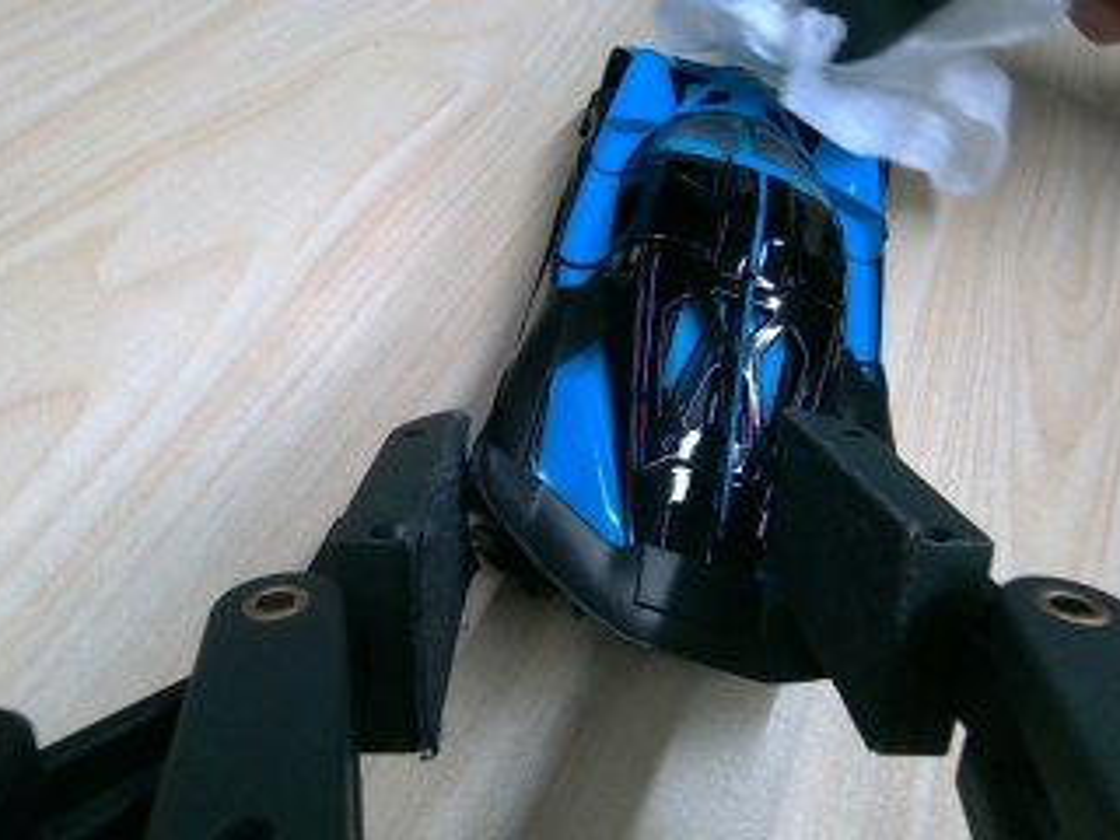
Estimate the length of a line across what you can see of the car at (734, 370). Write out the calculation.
Physical size ~ 5.5 cm
Endpoints: (535, 304), (887, 421)
Size in the image = sqrt((887 - 535)**2 + (421 - 304)**2) = 371 px
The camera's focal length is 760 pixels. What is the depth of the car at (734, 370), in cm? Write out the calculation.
Depth = focal length * physical size / size in the image = 760 * 5.5 / 371 = 11.3 cm
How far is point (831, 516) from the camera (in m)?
0.080
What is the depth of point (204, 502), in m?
0.122
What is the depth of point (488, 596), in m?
0.123
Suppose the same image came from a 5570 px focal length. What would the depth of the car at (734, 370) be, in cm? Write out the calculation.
Depth = focal length * physical size / size in the image = 5570 * 5.5 / 371 = 82.6 cm
